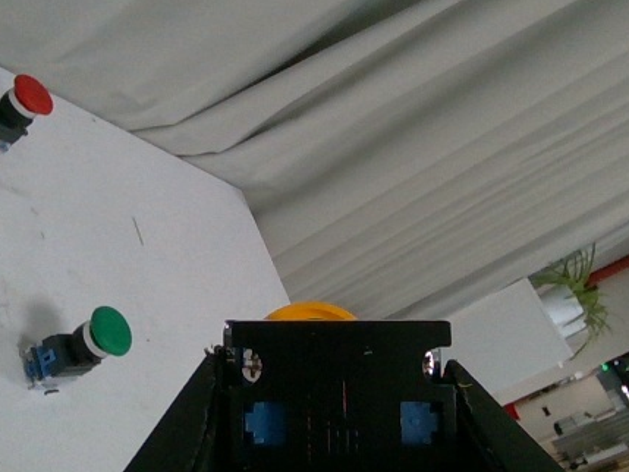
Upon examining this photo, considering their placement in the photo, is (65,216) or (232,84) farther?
(232,84)

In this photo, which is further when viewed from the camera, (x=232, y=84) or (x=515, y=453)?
(x=232, y=84)

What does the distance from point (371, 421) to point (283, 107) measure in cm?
77.7

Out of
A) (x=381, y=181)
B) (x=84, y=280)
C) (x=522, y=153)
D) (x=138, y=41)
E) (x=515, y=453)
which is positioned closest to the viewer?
(x=515, y=453)

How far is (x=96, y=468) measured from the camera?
0.423m

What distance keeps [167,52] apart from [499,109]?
21.51 inches

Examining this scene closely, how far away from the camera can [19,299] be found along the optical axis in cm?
43.5

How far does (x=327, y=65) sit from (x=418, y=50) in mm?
129

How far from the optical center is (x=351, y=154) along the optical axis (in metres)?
1.013

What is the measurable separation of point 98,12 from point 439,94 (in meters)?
0.567

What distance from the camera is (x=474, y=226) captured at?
58.74 inches

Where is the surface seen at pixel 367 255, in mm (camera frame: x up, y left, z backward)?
(-47, -123, -1402)

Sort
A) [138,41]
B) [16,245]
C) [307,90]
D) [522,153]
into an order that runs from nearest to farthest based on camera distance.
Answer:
[16,245] → [138,41] → [307,90] → [522,153]

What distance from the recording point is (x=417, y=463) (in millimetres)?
86

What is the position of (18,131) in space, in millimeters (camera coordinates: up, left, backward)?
(87, 246, -467)

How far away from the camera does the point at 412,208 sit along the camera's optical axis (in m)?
1.227

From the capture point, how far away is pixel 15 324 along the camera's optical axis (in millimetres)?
419

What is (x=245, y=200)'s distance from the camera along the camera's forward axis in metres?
1.070

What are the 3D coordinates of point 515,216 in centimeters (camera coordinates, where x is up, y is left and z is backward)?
(5.1, -51.2, -153.8)

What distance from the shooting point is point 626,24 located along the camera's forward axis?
2.797 feet

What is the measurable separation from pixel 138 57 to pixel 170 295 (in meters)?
0.263

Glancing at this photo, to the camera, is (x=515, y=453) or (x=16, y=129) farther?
(x=16, y=129)

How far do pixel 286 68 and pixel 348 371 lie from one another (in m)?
0.694
